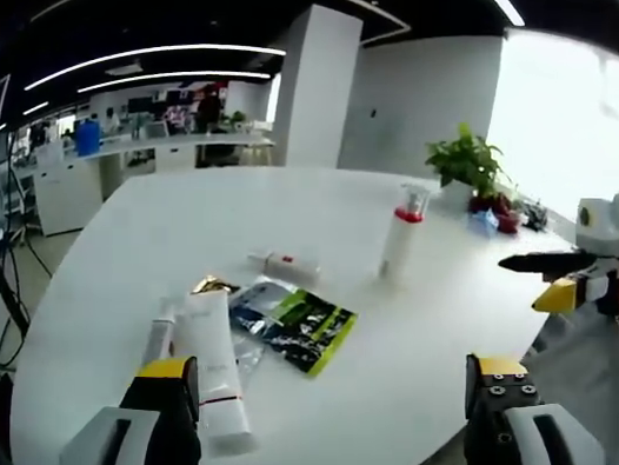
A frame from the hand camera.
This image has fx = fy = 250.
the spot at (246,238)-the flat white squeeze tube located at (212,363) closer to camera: The flat white squeeze tube located at (212,363).
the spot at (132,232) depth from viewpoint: 1.5 feet.
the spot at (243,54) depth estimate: 15.0 feet.
